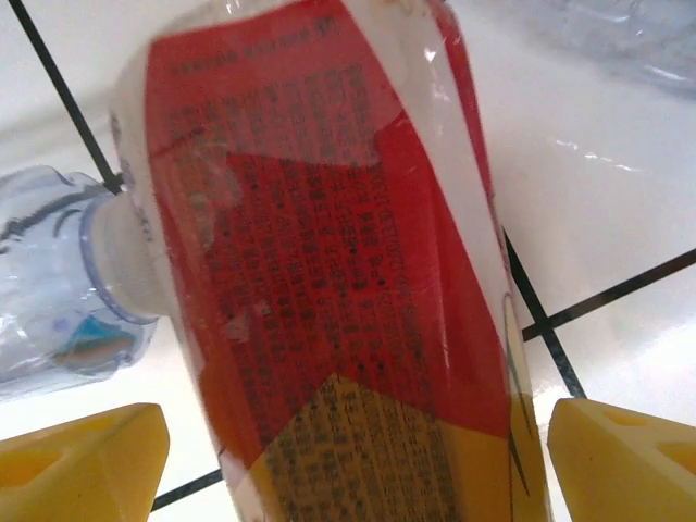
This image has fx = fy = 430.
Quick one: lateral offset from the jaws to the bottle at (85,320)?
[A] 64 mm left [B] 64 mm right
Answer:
A
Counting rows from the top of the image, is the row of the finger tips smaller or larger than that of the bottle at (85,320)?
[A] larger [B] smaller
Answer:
A
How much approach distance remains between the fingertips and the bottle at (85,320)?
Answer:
16 mm
